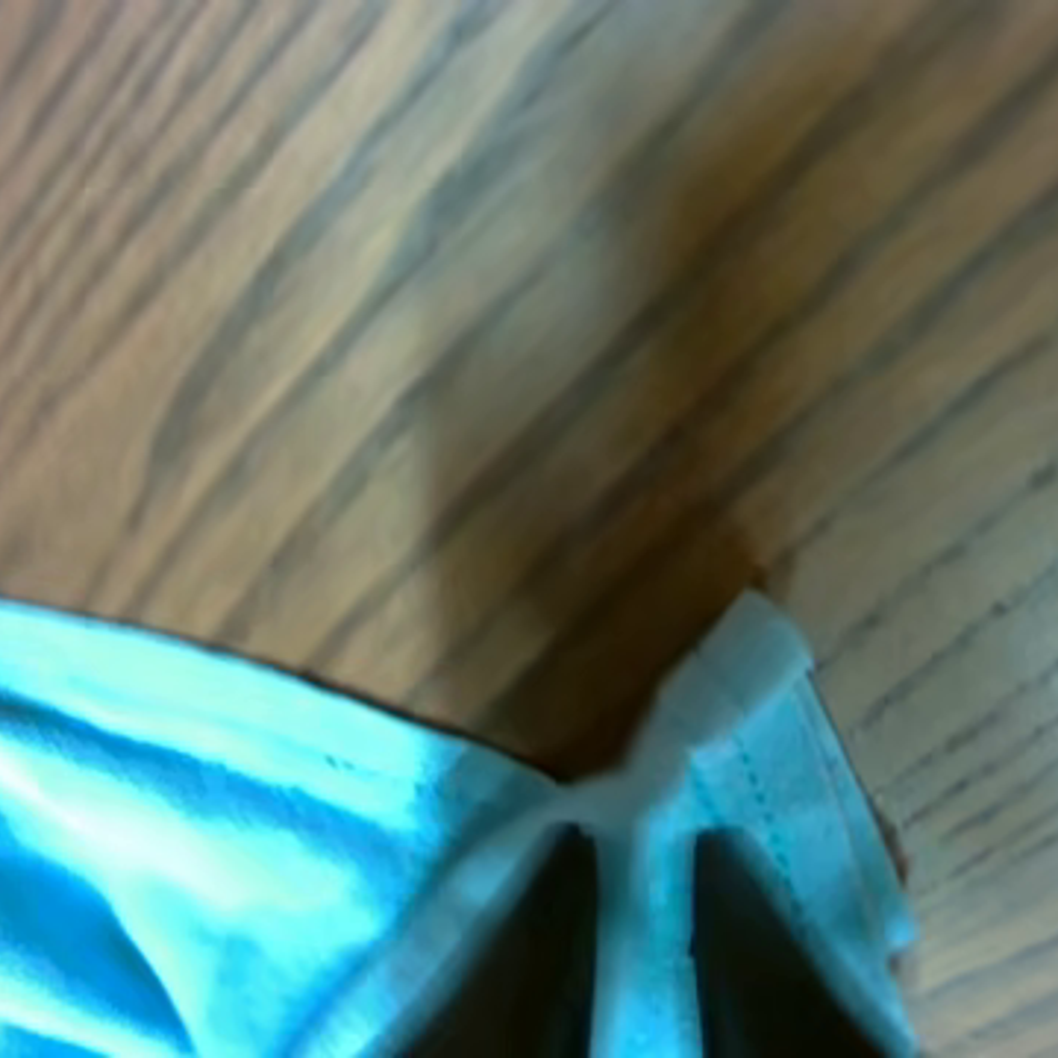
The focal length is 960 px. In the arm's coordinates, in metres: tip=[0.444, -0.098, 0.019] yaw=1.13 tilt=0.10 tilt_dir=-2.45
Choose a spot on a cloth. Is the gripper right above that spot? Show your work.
Cloth: at (83, 841)
Where the gripper would land: (654, 766)
Offset right in the picture ≈ -0.078 m
Offset up in the picture ≈ -0.021 m
Picture right, in the arm's axes = (cos(yaw), sin(yaw)) = (cos(1.13), sin(1.13)) = (0.427, 0.904)
Picture up, in the arm's axes = (-sin(yaw), cos(yaw)) = (-0.904, 0.427)
Move = offset right * picture right + offset up * picture up = -0.078 * (0.427, 0.904) + (-0.021) * (-0.904, 0.427) = (-0.014, -0.079) m
New position = tip + move = (0.444, -0.098) + (-0.014, -0.079) = (0.430, -0.177) m
Distance to move = sqrt((-0.014)^2 + (-0.079)^2) = 0.080 m
Lined up (within 0.02 m)? 0.080 >= 0.02, so no
